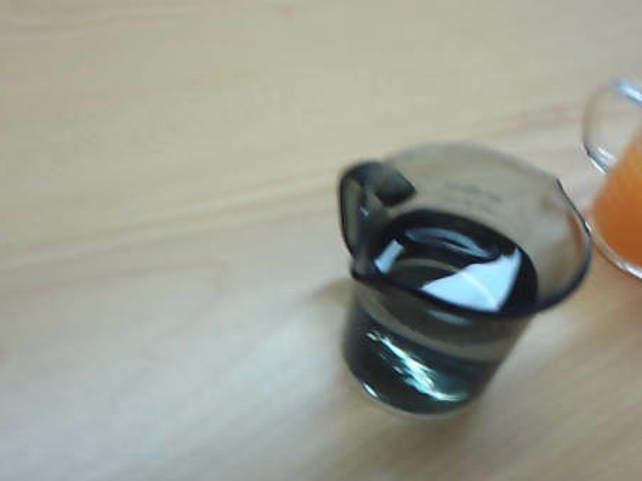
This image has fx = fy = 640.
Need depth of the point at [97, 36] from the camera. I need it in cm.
around 29.9 cm

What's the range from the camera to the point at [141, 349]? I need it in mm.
around 195 mm

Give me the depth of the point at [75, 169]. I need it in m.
around 0.242 m

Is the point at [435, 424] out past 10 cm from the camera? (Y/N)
Y

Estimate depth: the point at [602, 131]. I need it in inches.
around 11.6 in

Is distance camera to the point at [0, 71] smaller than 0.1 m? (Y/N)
N

